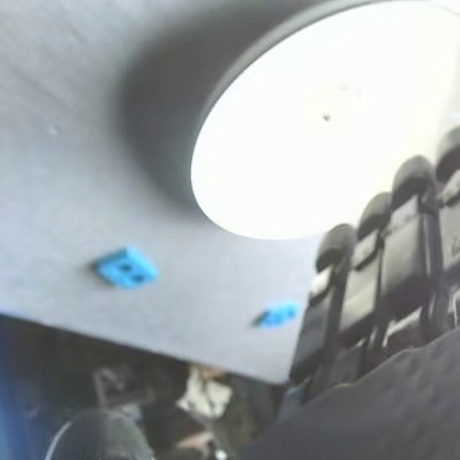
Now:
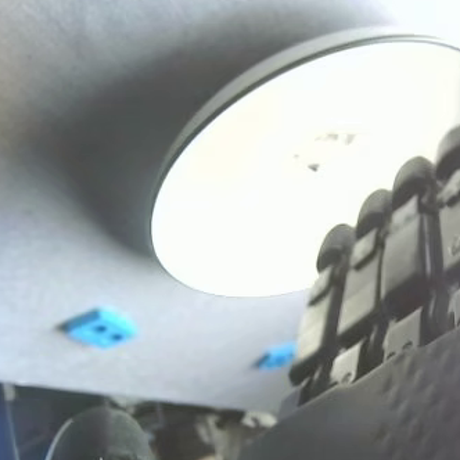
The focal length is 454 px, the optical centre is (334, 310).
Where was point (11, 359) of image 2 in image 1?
[43, 296]
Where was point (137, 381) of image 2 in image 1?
[148, 330]
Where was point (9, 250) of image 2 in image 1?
[60, 183]
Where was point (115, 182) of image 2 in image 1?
[158, 123]
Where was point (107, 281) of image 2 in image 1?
[137, 222]
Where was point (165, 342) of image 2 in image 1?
[178, 290]
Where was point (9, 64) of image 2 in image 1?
[90, 8]
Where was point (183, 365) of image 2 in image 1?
[191, 315]
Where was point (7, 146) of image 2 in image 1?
[76, 82]
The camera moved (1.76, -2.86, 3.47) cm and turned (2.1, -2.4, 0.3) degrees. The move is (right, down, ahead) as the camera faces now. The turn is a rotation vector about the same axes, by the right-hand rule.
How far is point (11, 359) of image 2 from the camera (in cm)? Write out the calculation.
Match in image 1: (43, 296)
Lens distortion: small
Corrected for the turn = (43, 296) rotated by (-2.1, 2.4, -0.3) degrees = (69, 314)
Parallax in x = 69 - 11 = 58 px
Pixels from centre = 69 - 334 = -265 px
Depth = (focal length * move right - pixels from centre * move ahead) / parallax = (454 * 1.76 - (-265) * 3.47) / 58 = (799.04 - (-919.55)) / 58 = 1718.59 / 58 = 29.6 cm
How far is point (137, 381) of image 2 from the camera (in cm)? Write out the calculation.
Match in image 1: (148, 330)
Lens distortion: small
Corrected for the turn = (148, 330) rotated by (-2.1, 2.4, -0.3) degrees = (170, 347)
Parallax in y = 347 - 381 = -34 px
Pixels from centre = 347 - 310 = 37 px
Depth = (focal length * move down - pixels from centre * move ahead) / parallax = (454 * (-2.86) - 37 * 3.47) / (-34) = (-1298.44 - 128.39) / (-34) = -1426.83 / (-34) = 42.0 cm
